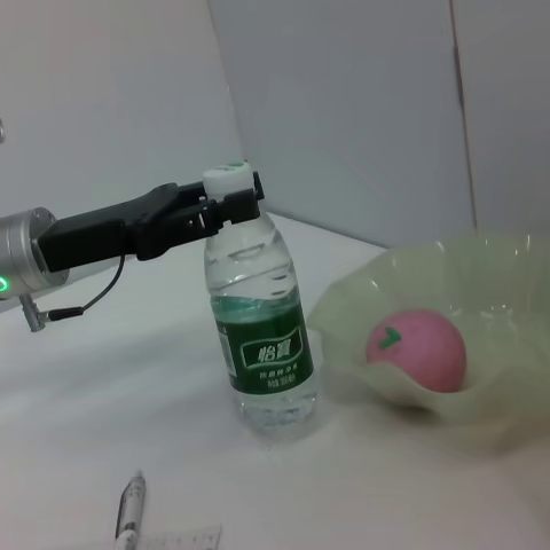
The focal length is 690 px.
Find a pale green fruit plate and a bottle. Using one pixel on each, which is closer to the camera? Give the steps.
Pale green fruit plate: at (487, 281), depth ≈ 55.4 cm
Bottle: at (248, 264), depth ≈ 44.2 cm
Depths: 44.2 < 55.4
Answer: bottle
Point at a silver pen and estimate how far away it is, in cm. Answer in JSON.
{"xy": [133, 495], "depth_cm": 45.6}
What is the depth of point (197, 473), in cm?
47.8
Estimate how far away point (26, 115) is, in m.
0.817
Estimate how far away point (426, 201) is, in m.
0.652
